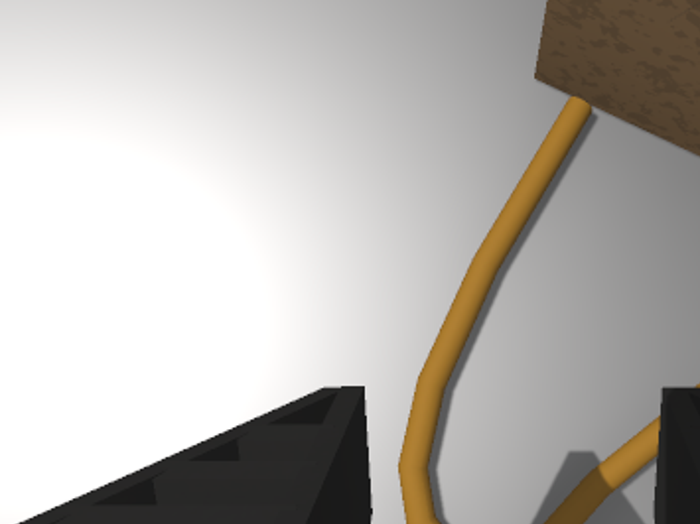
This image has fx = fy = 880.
Estimate the distance from the camera to pixel (651, 101).
around 14.1 cm
What's the depth to pixel (507, 389)?
around 15.0 cm
Depth of pixel (537, 172) from the viewer?
around 15.1 cm
Camera distance of pixel (54, 314)?
around 16.4 cm
From where this photo was taken, how far away is pixel (279, 337)?
around 15.7 cm
i need the depth for pixel (20, 107)
around 17.2 cm
Pixel (221, 129) closer than 7.3 cm to the lens? True or false?
false
